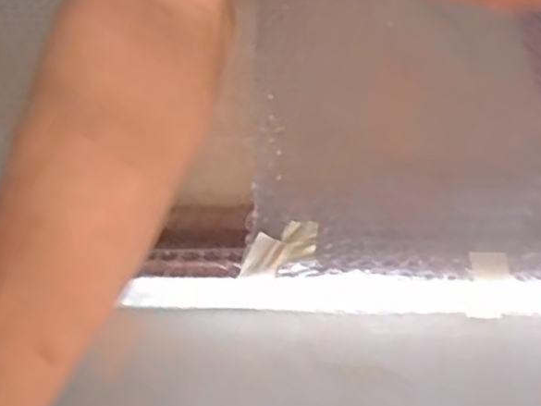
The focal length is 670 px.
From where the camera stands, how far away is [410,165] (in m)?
0.40

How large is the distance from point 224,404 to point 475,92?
0.26m

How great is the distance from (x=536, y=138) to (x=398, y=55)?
0.365 ft

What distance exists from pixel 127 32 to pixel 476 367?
0.25 meters

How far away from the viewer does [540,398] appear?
355 mm

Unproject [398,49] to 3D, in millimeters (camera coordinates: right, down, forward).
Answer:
(89, -109, 473)

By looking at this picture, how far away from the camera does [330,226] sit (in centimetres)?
36.9

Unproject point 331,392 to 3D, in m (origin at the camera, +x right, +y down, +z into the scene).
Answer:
(0.031, 0.098, 0.355)

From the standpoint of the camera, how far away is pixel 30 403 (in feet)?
0.78

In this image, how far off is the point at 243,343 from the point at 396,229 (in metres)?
0.10

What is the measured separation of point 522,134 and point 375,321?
15.0cm

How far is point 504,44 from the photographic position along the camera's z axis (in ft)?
1.55

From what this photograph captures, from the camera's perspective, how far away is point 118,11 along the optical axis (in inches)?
10.52

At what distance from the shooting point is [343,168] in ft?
1.31

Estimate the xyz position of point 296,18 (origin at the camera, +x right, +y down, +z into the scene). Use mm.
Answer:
(18, -137, 490)

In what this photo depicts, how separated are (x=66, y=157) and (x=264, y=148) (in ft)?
0.58

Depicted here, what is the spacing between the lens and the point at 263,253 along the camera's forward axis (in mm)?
358

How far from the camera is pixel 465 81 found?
45.3 centimetres
